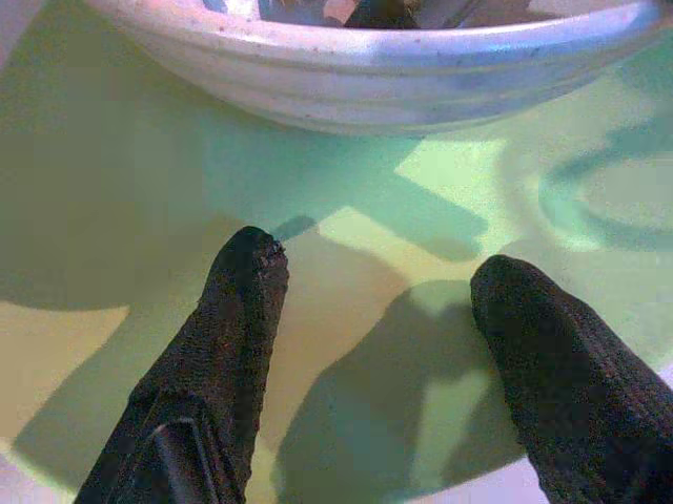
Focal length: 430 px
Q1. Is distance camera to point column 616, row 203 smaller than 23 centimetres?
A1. Yes

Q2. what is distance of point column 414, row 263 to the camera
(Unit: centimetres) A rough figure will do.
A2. 11 centimetres

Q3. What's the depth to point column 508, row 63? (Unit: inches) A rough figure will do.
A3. 2 inches

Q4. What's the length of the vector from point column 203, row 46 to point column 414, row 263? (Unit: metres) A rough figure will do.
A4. 0.07 metres

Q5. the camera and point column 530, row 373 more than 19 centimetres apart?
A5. No

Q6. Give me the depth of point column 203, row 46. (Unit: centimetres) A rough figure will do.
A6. 6 centimetres

